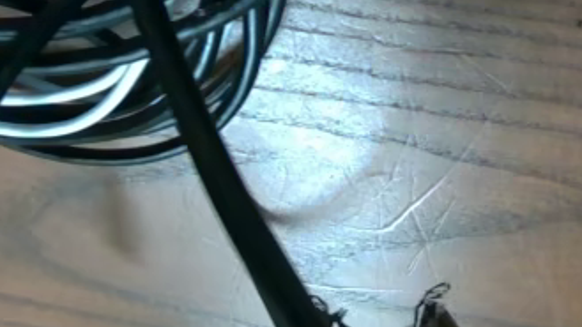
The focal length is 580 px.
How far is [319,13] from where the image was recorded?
5.33 inches

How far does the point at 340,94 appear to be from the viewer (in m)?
0.15

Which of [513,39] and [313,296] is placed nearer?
[513,39]

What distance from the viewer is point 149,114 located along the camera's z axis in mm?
153

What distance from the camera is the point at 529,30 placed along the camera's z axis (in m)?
0.13

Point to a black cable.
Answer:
(188,103)

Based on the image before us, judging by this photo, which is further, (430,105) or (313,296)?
(313,296)

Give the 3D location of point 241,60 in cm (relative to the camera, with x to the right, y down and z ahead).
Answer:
(-1.1, -2.5, 14.0)

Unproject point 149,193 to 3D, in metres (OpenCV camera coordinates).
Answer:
(-0.041, 0.009, 0.178)

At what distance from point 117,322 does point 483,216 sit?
0.450ft

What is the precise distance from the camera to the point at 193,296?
0.665 feet

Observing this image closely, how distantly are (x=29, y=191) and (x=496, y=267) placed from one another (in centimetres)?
14.5

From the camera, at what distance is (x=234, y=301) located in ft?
0.66

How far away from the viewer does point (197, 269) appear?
0.638 feet

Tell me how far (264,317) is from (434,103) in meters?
0.10

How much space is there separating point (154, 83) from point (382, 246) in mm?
82

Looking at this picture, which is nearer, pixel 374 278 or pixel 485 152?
pixel 485 152

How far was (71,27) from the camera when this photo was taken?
0.433 ft
